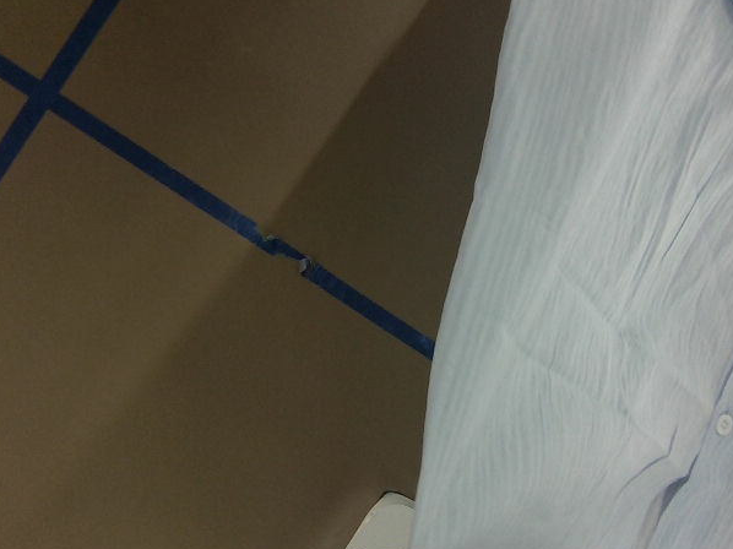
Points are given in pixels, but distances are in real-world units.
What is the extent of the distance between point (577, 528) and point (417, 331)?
0.423 feet

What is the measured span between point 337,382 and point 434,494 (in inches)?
5.11

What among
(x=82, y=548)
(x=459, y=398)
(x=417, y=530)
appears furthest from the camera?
(x=82, y=548)

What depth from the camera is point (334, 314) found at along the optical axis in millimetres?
316

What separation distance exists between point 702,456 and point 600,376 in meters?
0.10

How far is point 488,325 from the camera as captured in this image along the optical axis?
0.24 meters

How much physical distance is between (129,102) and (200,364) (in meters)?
0.14

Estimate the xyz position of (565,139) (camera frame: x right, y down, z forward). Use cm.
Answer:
(9.5, -6.4, 27.2)

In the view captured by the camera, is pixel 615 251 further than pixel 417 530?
Yes

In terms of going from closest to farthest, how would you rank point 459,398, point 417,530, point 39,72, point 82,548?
1. point 417,530
2. point 459,398
3. point 39,72
4. point 82,548

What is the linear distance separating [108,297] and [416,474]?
0.20 meters

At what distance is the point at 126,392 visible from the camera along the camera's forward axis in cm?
30.2

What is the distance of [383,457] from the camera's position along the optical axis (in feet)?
1.07

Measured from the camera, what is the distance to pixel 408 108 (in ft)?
1.01

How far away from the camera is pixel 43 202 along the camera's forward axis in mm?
286

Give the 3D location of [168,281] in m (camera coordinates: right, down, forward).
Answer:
(-0.104, 0.004, 0.299)

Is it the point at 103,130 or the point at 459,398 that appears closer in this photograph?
the point at 459,398

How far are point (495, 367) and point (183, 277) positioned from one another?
166mm

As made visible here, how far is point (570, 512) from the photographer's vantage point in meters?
0.28

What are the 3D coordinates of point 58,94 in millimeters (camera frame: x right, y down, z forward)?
(-152, -88, 282)

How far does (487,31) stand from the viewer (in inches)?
12.17

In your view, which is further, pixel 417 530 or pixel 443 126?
pixel 443 126

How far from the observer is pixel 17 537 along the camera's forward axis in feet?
0.99
